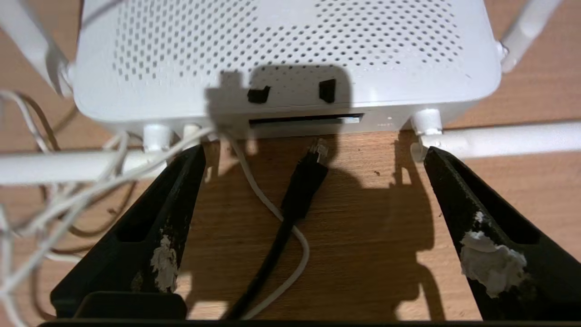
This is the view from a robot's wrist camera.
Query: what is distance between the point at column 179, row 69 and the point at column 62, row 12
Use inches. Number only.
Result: 4.3
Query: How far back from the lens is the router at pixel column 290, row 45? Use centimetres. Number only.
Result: 13.0
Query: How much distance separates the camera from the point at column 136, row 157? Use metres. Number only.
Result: 0.133
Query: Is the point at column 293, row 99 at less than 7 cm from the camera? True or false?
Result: false
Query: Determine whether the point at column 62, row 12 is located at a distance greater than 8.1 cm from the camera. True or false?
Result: true
